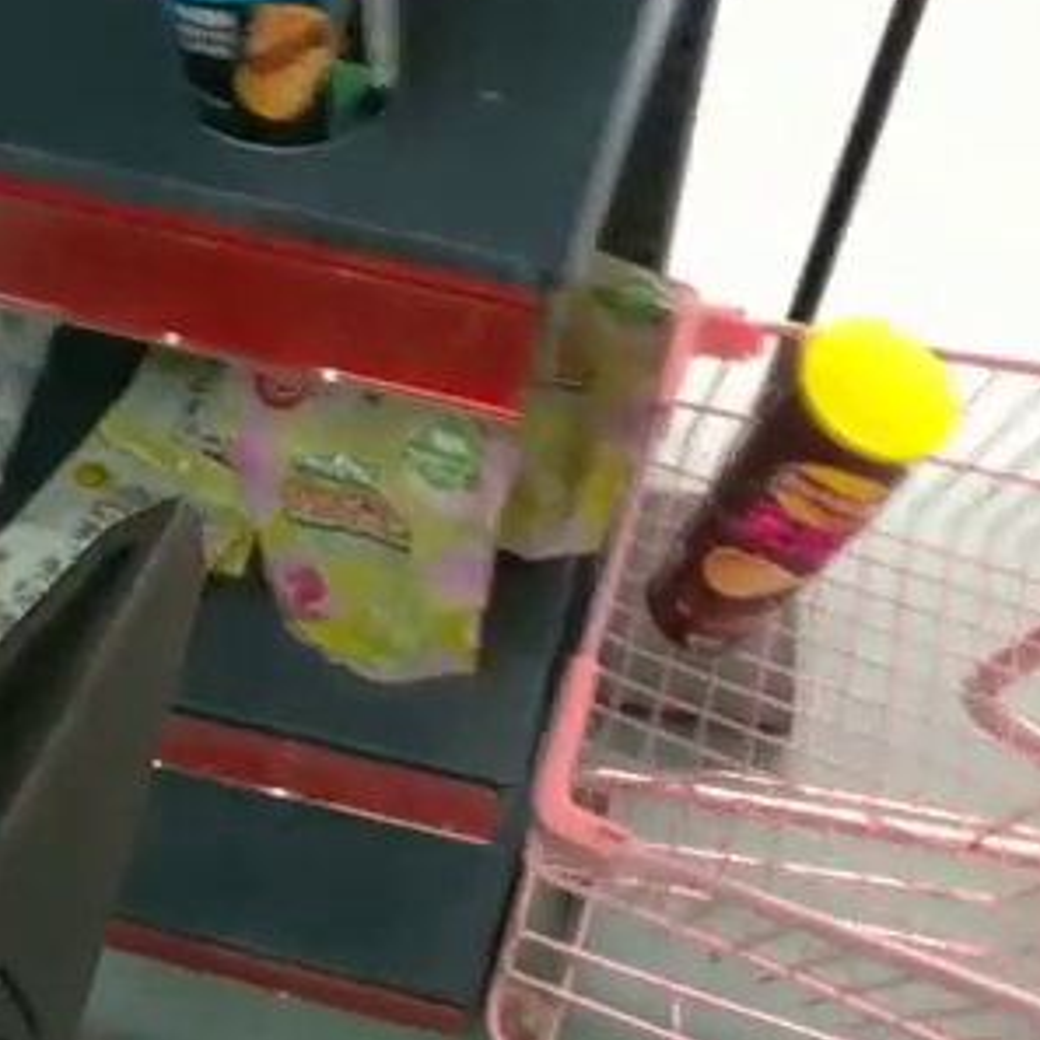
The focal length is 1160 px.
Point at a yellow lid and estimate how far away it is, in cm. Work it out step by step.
Position in the image: (877, 386)
Edges: (805, 343), (947, 438)
Apparent size = √((947 − 805)² + (438 − 343)²) = 171 px
Actual size ≈ 6.8 cm
Distance = focal length × actual size ÷ apparent size = 1160 × 6.8 ÷ 171 = 46.1 cm
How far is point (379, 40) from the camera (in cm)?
30.9
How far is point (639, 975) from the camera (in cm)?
107.7
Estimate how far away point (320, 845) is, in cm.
102.9
